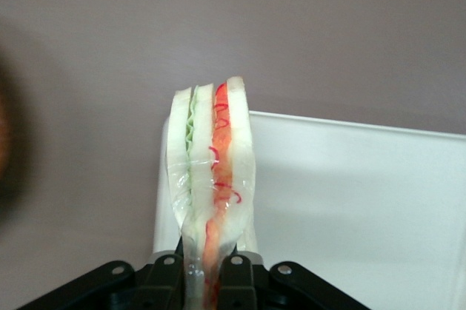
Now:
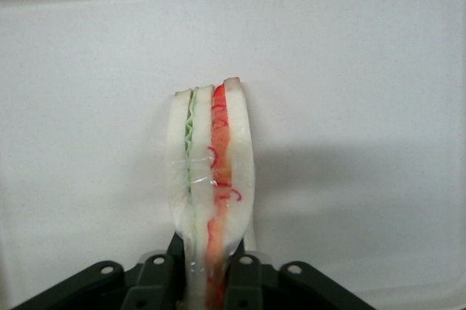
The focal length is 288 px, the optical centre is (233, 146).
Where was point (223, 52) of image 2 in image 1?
[328, 164]
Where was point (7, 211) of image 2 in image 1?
[173, 232]
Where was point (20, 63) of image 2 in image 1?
hidden
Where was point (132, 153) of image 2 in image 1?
[258, 212]
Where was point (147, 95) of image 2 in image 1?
[277, 180]
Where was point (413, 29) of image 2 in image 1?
[445, 173]
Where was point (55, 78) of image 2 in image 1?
hidden
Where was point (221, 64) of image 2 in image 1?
[326, 171]
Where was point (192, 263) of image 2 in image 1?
moved
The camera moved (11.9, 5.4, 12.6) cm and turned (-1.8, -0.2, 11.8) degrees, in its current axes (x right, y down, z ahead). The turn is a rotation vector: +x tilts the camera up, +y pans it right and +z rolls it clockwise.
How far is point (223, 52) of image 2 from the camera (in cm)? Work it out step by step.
In image 1: (328, 164)
Lens distortion: small
Without the rotation = (328, 164) rotated by (1.8, 0.2, -11.8) degrees = (330, 135)
Parallax in x = 330 − 223 = 107 px
Pixels from centre = 330 − 233 = 97 px
Depth = (focal length × move right − pixels from centre × move ahead) / parallax = (288 × 11.9 − 97 × 12.6) / 107 = (3427.2 − 1222.2) / 107 = 2205 / 107 = 20.6 cm
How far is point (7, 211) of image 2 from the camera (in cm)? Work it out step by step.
In image 1: (173, 232)
Lens distortion: small
Without the rotation = (173, 232) rotated by (1.8, 0.2, -11.8) degrees = (192, 232)
Parallax in x = 192 − 7 = 185 px
Pixels from centre = 192 − 233 = -41 px
Depth = (focal length × move right − pixels from centre × move ahead) / parallax = (288 × 11.9 − (-41) × 12.6) / 185 = (3427.2 − (-516.6)) / 185 = 3943.8 / 185 = 21.3 cm
